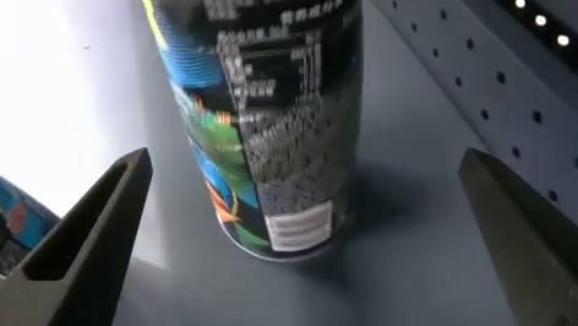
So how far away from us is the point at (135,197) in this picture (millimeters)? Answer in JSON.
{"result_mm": 110}
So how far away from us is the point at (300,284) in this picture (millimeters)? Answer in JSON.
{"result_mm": 176}
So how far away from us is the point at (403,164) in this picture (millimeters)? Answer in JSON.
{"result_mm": 207}
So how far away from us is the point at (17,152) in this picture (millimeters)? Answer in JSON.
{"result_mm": 232}
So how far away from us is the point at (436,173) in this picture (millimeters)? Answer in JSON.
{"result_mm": 202}
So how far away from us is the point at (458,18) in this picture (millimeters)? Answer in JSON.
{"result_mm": 203}
